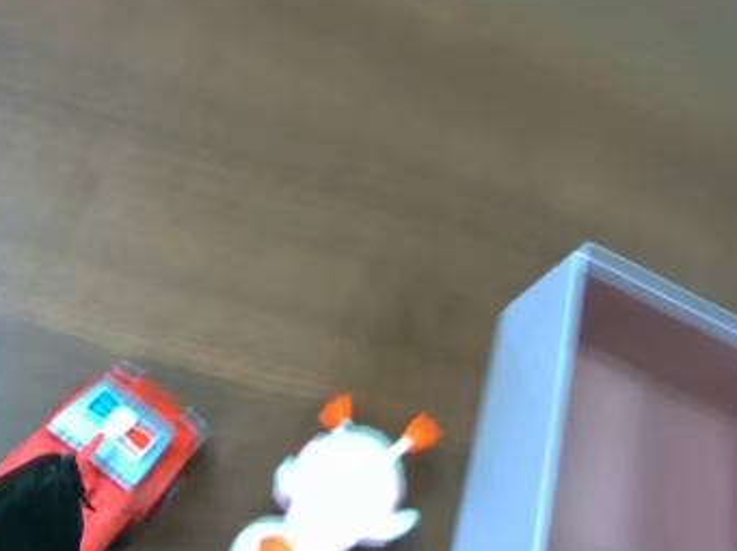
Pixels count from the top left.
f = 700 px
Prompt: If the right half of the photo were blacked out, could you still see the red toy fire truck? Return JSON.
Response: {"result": "yes"}

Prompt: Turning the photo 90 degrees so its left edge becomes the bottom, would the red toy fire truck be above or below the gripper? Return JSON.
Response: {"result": "below"}

